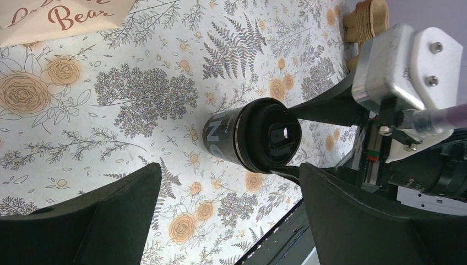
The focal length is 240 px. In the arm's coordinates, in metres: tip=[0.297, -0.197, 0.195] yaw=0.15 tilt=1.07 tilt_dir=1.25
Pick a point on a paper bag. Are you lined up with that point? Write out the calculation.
Paper bag: pixel (60, 19)
Where the gripper would land if lowered vertically: (137, 152)
Offset right in the picture ≈ -0.081 m
Offset up in the picture ≈ 0.129 m
Picture right, in the arm's axes = (cos(yaw), sin(yaw)) = (cos(0.15), sin(0.15)) = (0.989, 0.149)
Picture up, in the arm's axes = (-sin(yaw), cos(yaw)) = (-0.149, 0.989)
Move = offset right * picture right + offset up * picture up = -0.081 * (0.989, 0.149) + 0.129 * (-0.149, 0.989) = (-0.099, 0.116) m
Goal = tip + move = (0.297, -0.197) + (-0.099, 0.116) = (0.198, -0.081) m
Length of the move = sqrt((-0.099)^2 + 0.116^2) = 0.153 m
Lined up (within 0.02 m)? 0.153 >= 0.02, so no
